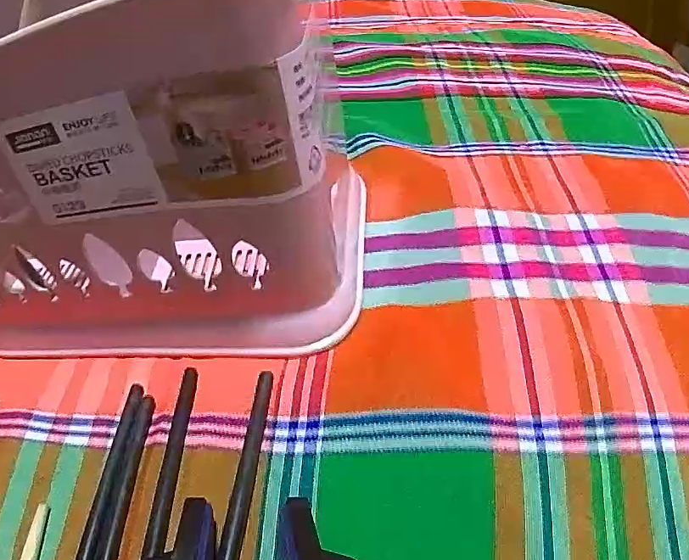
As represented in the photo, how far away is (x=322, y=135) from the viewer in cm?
12.8

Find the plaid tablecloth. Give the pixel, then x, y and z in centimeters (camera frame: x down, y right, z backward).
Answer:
(627, 367), at (2.1, 8.4, -13.7)

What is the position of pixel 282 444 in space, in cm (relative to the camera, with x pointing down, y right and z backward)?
(4.3, -1.6, -13.2)

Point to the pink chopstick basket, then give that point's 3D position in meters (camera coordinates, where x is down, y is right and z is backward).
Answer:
[142,170], at (-0.027, -0.045, -0.114)

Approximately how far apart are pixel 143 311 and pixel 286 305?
0.04 m

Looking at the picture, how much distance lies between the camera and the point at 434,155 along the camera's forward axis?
218mm

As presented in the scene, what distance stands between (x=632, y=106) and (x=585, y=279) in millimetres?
144

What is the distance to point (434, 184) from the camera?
203mm

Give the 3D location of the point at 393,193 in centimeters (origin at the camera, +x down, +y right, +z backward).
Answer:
(-3.4, 1.9, -20.2)

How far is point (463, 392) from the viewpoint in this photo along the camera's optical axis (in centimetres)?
13.8

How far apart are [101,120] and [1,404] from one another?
11.2 cm

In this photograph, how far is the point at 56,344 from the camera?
0.533 ft

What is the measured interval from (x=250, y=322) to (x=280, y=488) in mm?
51

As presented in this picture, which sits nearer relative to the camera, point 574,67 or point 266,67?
point 266,67

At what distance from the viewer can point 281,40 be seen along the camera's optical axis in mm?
96

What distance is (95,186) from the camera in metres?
0.12

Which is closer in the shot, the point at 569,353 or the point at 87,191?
the point at 87,191

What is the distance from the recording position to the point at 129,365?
157mm

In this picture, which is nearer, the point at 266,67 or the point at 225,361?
the point at 266,67
